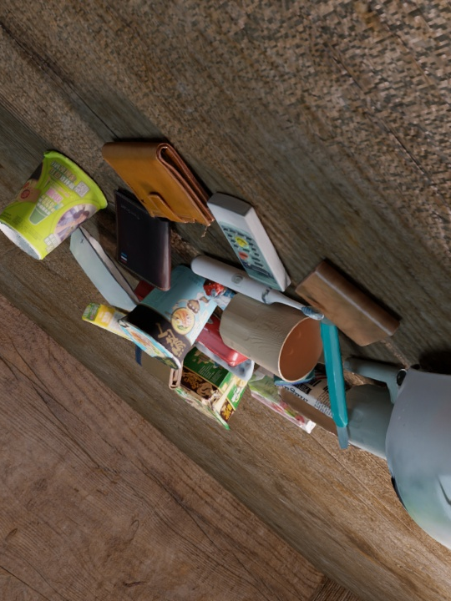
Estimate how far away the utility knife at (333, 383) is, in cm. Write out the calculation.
Opposite edges: (327, 319), (344, 448)
True size across the view ≈ 15.3 cm
Apparent size = sqrt((344 - 327)^2 + (448 - 319)^2) = 130 px
Focal length ≈ 770 px
Depth = focal length * true size / apparent size = 770 * 15.3 / 130 = 90.6 cm
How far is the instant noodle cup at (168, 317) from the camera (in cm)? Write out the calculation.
Opposite edges: (191, 269), (144, 351)
True size across the view ≈ 13.3 cm
Apparent size = sqrt((191 - 144)^2 + (351 - 269)^2) = 95 px
Depth = focal length * true size / apparent size = 770 * 13.3 / 95 = 107.8 cm
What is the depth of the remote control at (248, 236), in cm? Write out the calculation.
Opposite edges: (221, 192), (280, 291)
True size across the view ≈ 12.5 cm
Apparent size = sqrt((280 - 221)^2 + (291 - 192)^2) = 115 px
Depth = focal length * true size / apparent size = 770 * 12.5 / 115 = 83.7 cm
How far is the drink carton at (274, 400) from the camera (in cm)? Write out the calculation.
Opposite edges: (250, 379), (316, 425)
True size across the view ≈ 13.0 cm
Apparent size = sqrt((316 - 250)^2 + (425 - 379)^2) = 80 px
Depth = focal length * true size / apparent size = 770 * 13.0 / 80 = 125.1 cm
